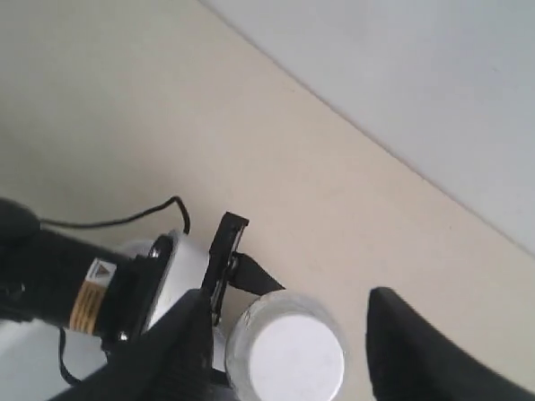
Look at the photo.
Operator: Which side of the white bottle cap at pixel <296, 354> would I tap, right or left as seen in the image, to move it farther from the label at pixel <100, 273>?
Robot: left
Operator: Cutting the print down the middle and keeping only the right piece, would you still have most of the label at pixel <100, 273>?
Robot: no
